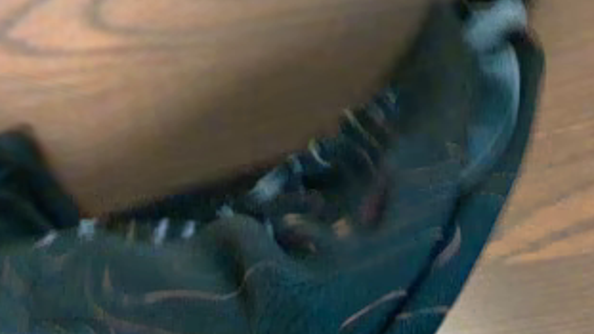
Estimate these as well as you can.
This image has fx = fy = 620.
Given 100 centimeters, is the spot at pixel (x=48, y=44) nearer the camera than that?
yes
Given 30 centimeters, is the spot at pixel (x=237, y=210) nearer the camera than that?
no
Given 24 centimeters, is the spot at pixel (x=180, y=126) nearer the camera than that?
no
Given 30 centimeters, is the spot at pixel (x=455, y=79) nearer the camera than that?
no
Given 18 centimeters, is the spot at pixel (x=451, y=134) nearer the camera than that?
no
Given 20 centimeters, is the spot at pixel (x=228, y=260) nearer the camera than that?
no
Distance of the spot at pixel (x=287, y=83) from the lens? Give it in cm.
47.3
